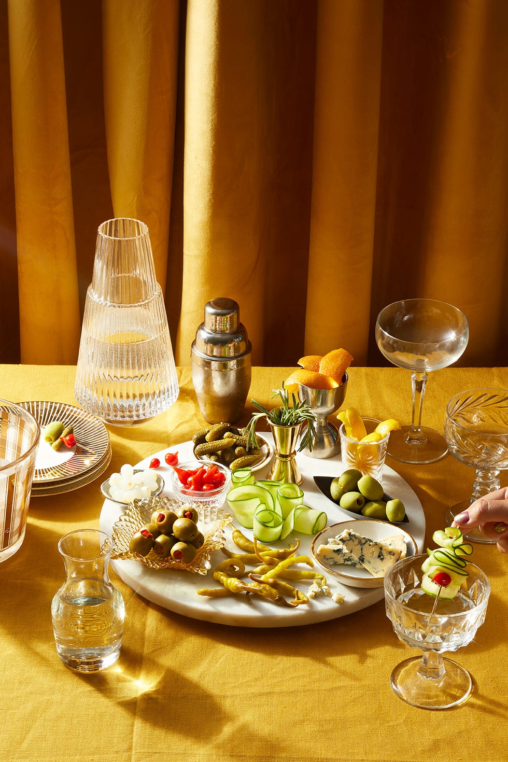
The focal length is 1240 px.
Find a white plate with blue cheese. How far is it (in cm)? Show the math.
Pixel: (362, 550)
Opposite edges: (312, 554), (417, 546)
Apparent size = √((417 − 312)² + (554 − 546)²) = 105 px
Physical size ≈ 10.4 cm
Depth = focal length × physical size ÷ apparent size = 1240 × 10.4 ÷ 105 = 122.8 cm
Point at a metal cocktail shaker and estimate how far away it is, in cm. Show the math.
Pixel: (221, 362)
Opposite edges: (221, 298), (221, 420)
Apparent size = 420 − 298 = 122 px
Physical size ≈ 14.3 cm
Depth = focal length × physical size ÷ apparent size = 1240 × 14.3 ÷ 122 = 145.3 cm
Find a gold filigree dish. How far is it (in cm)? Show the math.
Pixel: (143, 517)
Opposite edges: (113, 532), (224, 536)
Apparent size = √((224 − 113)² + (536 − 532)²) = 111 px
Physical size ≈ 11.3 cm
Depth = focal length × physical size ÷ apparent size = 1240 × 11.3 ÷ 111 = 126.2 cm
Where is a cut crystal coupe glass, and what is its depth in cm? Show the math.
Pixel: (420, 355)
Opposite edges: (417, 462), (423, 298)
Apparent size = √((423 − 417)² + (462 − 298)²) = 164 px
Physical size ≈ 19.4 cm
Depth = focal length × physical size ÷ apparent size = 1240 × 19.4 ÷ 164 = 146.7 cm
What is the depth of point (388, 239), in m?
1.859
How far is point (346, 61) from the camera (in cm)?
158.2
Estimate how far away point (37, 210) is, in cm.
172.9
